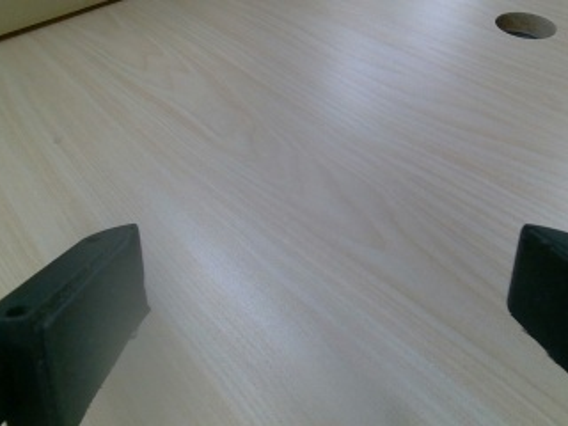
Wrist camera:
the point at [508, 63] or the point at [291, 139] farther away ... point at [508, 63]
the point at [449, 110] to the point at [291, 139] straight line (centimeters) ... 11.2
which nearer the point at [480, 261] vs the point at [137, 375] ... point at [137, 375]
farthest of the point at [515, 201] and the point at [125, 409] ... point at [515, 201]
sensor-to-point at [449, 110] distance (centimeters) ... 26.4
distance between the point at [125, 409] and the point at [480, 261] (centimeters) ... 17.6
